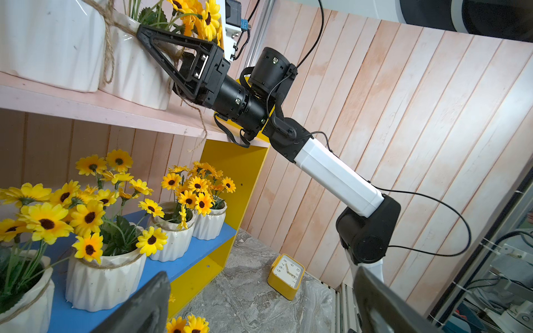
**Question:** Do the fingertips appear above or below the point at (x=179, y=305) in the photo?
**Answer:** The fingertips appear above the point at (x=179, y=305) in the photo.

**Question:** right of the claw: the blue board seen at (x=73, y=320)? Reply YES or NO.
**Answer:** NO

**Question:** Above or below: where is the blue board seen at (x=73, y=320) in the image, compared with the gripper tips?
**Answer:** The blue board seen at (x=73, y=320) appears below the gripper tips in the image.

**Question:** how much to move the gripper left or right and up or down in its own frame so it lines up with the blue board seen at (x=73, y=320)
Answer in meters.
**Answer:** Aligning the claw with the blue board seen at (x=73, y=320) in the gripper's own frame takes 0.238 meters left and 0.176 meters down.

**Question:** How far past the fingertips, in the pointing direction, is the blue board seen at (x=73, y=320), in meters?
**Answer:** In the gripper's forward direction, the gap from the tips to the blue board seen at (x=73, y=320) measures 0.067 meters.

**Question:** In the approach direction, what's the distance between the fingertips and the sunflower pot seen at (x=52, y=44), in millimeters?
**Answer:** Depth-wise, along the approach, the sunflower pot seen at (x=52, y=44) lies in front of the fingers by 95 millimeters.

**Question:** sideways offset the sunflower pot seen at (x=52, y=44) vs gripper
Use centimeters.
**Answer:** Compared with the fingertips, the sunflower pot seen at (x=52, y=44) sits off to the side by 14.9 centimeters left.

